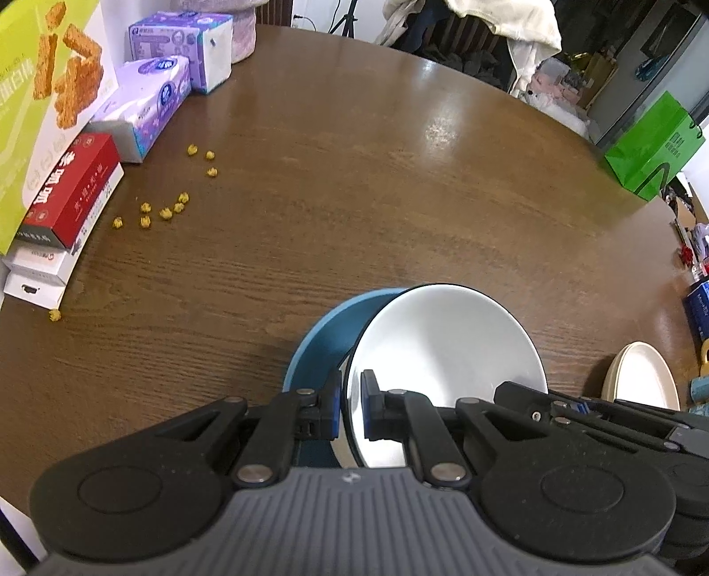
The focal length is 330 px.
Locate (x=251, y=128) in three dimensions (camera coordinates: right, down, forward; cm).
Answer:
(-11.6, -19.0, 33.2)

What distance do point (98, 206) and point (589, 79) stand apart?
4.427 m

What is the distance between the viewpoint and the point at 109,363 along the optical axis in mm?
205

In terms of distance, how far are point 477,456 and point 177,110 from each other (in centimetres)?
44.4

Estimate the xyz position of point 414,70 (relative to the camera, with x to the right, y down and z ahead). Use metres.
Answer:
(0.112, -0.402, 0.486)

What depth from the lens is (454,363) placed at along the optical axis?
186 millimetres

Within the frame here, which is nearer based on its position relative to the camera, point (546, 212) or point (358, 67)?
point (546, 212)

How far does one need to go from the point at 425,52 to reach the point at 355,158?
105.4 centimetres

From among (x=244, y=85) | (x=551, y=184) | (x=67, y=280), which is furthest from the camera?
(x=551, y=184)

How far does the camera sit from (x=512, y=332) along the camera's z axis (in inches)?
6.74

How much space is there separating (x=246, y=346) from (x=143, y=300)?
0.319 ft

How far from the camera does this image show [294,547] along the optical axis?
4.0cm

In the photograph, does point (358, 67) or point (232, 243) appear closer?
point (232, 243)

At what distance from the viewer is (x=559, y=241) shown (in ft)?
1.260

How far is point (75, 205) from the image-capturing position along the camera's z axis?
19.7 cm

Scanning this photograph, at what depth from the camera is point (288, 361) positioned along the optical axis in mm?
243

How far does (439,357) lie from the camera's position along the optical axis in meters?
0.186

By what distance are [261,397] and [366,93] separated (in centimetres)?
41.5

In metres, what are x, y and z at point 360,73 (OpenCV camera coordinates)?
(0.013, -0.346, 0.435)

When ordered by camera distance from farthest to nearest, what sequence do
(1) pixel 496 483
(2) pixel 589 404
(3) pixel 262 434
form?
(2) pixel 589 404, (3) pixel 262 434, (1) pixel 496 483

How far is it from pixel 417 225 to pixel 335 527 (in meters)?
0.309

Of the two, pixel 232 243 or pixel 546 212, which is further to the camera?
pixel 546 212

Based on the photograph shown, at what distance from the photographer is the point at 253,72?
1.252 ft
